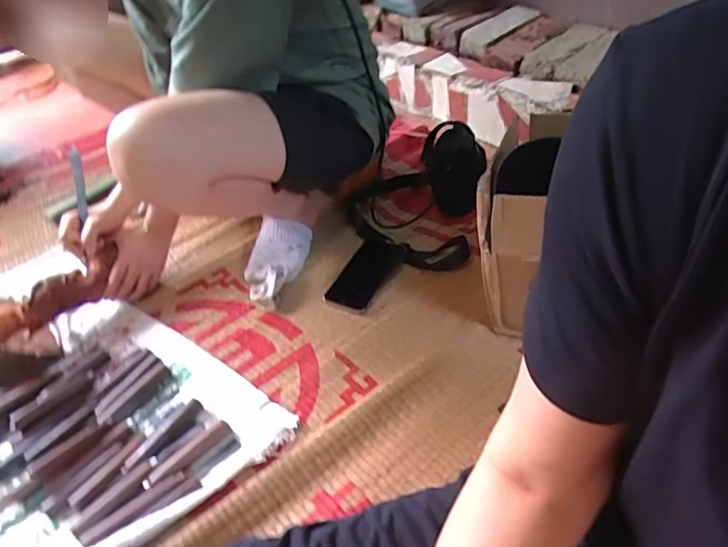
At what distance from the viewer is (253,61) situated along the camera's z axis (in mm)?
742

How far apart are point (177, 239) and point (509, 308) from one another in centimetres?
61.4

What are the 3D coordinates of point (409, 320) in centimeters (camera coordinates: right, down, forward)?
(6.7, 6.8, 79.0)

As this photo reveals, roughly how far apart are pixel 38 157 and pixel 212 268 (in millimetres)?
655

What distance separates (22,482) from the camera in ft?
2.06

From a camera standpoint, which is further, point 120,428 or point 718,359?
point 120,428

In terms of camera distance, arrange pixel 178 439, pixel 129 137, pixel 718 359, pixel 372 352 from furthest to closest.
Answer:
pixel 372 352 > pixel 178 439 > pixel 129 137 > pixel 718 359

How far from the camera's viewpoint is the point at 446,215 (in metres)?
0.95

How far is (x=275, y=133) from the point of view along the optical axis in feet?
2.44

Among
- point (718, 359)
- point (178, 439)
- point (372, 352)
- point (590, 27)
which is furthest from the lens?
point (590, 27)

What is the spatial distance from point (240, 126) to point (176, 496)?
0.45m

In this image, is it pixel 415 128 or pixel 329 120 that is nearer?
pixel 329 120

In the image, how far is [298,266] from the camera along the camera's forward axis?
0.91 metres

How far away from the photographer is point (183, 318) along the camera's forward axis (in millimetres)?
842

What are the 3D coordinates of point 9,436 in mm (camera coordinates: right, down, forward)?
(-446, 205, 676)

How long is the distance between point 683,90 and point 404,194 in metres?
0.84

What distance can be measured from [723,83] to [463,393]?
54.5cm

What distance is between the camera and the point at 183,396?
2.374 feet

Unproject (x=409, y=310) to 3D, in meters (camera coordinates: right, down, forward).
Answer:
(0.068, 0.055, 0.801)

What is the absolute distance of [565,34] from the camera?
3.632 ft

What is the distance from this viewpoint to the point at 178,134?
0.63 m

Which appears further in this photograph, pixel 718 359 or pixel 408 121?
pixel 408 121

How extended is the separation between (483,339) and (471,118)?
23.11 inches
